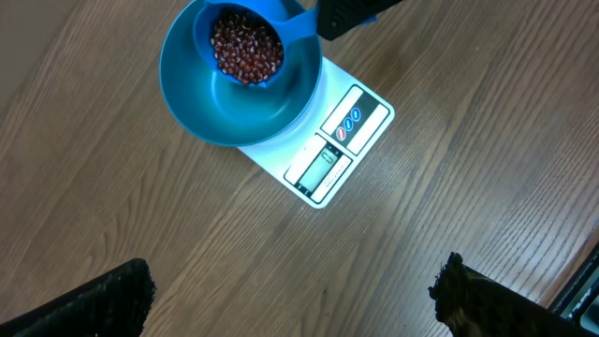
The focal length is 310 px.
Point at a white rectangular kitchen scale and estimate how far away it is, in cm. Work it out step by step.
Pixel: (311, 157)
Edges: (279, 181), (359, 82)
Apparent span = √((359 - 279)² + (181 - 82)²) = 127 px
True span ≈ 15.1 cm
Distance = focal length × true span / apparent span = 310 × 15.1 / 127 = 36.9 cm
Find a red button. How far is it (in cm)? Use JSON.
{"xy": [342, 132], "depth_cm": 36.1}
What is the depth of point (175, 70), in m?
0.321
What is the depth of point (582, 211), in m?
0.334
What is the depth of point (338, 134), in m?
0.361
